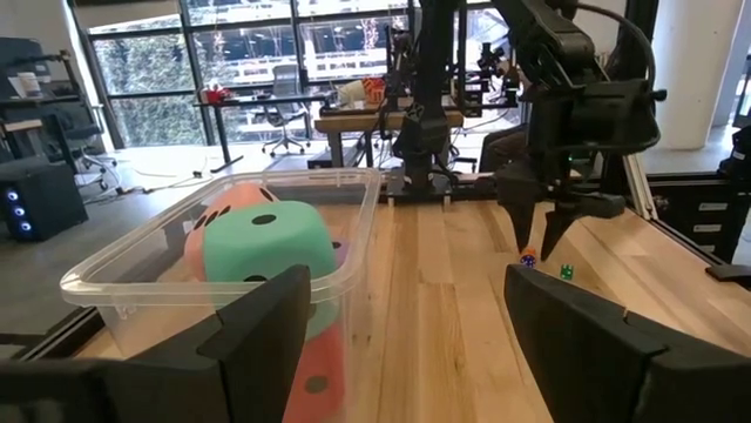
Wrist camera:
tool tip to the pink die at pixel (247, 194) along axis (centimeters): 20.9
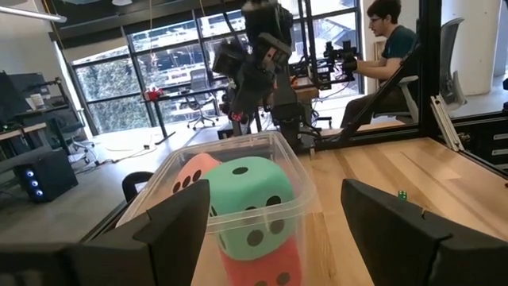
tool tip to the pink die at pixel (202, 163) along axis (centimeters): 20.3
